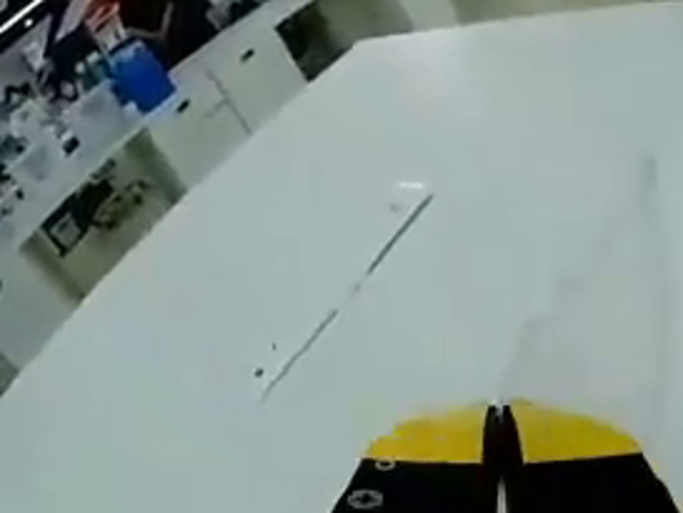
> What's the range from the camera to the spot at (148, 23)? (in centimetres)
420.4cm
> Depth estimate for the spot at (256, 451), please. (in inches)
17.8in
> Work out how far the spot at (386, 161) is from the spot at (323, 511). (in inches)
18.5in
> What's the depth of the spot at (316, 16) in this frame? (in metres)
3.488m
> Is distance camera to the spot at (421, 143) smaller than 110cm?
Yes
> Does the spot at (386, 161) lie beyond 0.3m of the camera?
Yes
